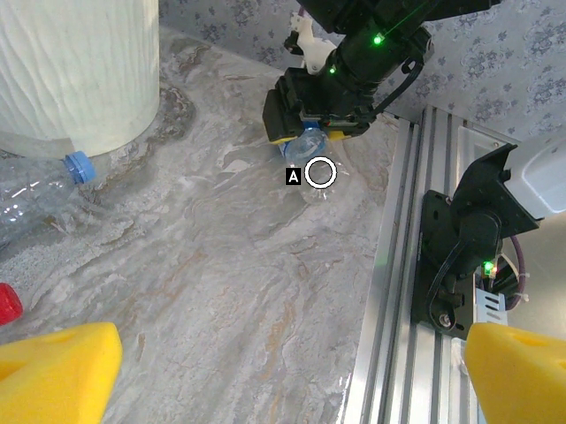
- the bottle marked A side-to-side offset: Right 4.0 centimetres.
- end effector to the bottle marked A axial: 38.4 centimetres.
